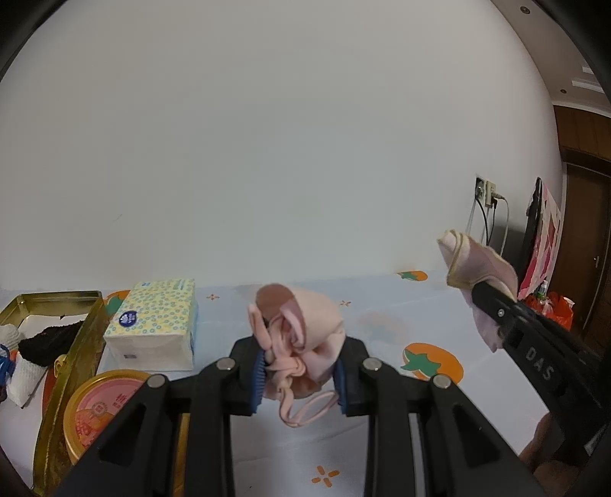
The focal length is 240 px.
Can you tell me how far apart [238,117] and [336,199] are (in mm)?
225

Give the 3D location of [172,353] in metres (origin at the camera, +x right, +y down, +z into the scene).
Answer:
(-0.123, 0.088, 0.190)

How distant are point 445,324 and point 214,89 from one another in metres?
0.53

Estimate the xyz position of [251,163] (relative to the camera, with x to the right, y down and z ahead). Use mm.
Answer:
(-77, -157, 343)

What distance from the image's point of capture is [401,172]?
0.45 m

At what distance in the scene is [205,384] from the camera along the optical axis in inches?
2.59

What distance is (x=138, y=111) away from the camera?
9.51 inches

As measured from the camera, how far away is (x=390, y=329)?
312 millimetres

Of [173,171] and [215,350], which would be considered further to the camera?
[173,171]

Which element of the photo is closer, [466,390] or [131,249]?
[466,390]

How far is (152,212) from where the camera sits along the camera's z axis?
1.032ft

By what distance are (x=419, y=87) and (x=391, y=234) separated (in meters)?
0.37

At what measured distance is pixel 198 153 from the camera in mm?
309

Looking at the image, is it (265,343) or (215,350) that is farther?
(215,350)

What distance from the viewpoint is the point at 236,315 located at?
317mm

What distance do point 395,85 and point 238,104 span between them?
33.4 centimetres

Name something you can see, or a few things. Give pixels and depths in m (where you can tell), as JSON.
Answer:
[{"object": "tissue pack", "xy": [157, 317], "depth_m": 0.197}, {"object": "orange-lidded tub", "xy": [103, 401]}, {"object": "bunched pink pouch", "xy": [302, 333], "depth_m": 0.088}]

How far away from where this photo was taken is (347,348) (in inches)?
3.64
